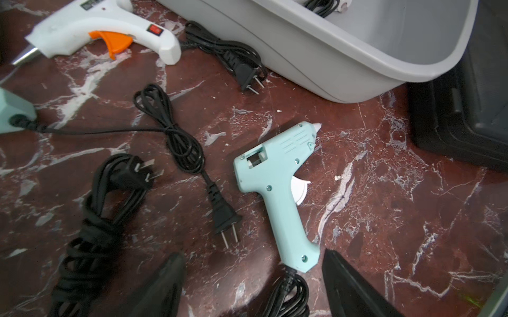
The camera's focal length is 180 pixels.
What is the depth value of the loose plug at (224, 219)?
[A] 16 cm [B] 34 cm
[A]
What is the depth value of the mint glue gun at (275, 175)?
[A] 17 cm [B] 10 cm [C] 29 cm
[A]
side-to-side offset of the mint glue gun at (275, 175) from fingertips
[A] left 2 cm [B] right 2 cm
[B]
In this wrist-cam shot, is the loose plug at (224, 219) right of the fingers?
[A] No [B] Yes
[A]
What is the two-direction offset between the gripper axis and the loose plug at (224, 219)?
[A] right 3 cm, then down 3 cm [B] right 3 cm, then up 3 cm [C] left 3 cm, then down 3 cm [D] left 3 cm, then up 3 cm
[C]
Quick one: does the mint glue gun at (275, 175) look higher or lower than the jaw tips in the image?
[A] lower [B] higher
[B]
